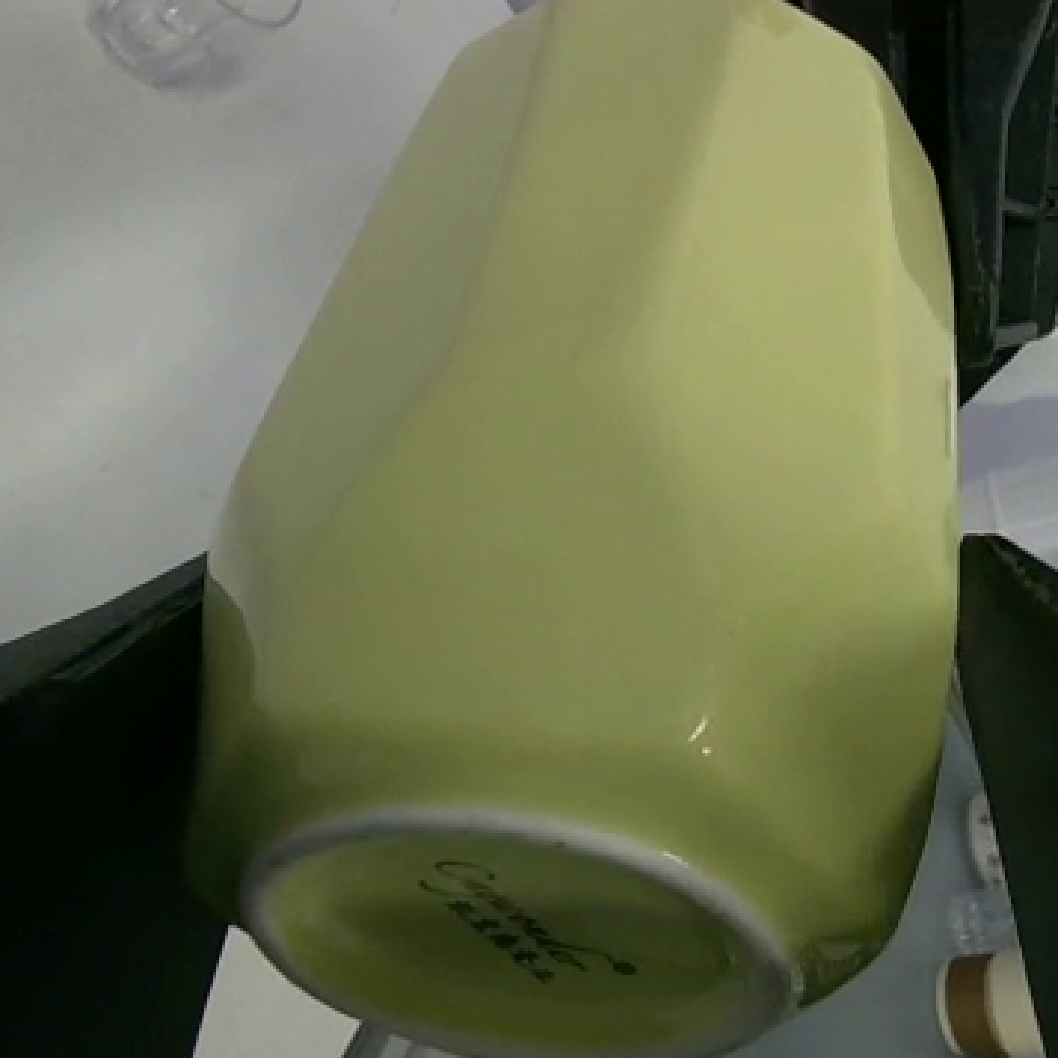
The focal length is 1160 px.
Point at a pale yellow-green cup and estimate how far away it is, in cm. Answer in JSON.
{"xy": [582, 597], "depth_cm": 9.0}
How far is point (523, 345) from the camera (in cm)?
10.2
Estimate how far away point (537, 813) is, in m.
0.084
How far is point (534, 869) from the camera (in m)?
0.089
